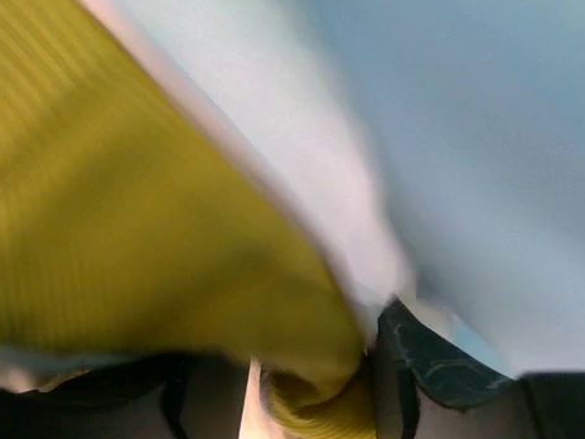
Q1. the depth at pixel (218, 371)?
1) 10.2 cm
2) 15.6 cm
A1. 1

Q2. From the camera, how far is pixel (110, 201)?
1) 3.4 cm
2) 17.1 cm
3) 5.8 cm
4) 9.9 cm
A2. 4

Q3. Estimate how far pixel (220, 358) lies from pixel (443, 365) in the physical scene.
1) 1.0 cm
2) 9.5 cm
3) 2.2 cm
4) 4.6 cm
A3. 4

Q4. Check whether pixel (124, 418) lies at a greater depth than pixel (220, 358).
1) Yes
2) No
A4. 2

